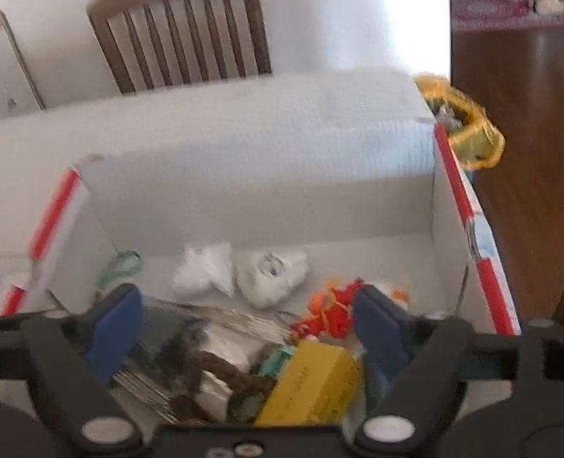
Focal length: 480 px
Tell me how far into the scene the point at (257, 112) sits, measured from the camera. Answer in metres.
0.562 m
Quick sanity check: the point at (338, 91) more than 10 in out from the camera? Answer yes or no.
yes
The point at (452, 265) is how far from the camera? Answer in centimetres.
30.8 cm
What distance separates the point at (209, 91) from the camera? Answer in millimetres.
620 mm
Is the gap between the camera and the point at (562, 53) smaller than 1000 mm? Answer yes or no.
no
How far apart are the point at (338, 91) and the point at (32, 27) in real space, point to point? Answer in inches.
44.6 in
